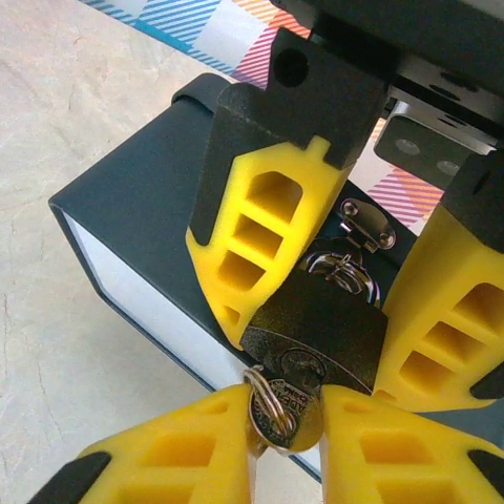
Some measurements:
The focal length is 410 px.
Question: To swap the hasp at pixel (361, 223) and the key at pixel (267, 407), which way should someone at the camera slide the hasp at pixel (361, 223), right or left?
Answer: Left.

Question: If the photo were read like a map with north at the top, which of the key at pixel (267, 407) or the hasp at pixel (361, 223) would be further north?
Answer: The hasp.

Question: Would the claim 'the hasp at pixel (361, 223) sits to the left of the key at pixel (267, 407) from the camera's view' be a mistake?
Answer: Yes.

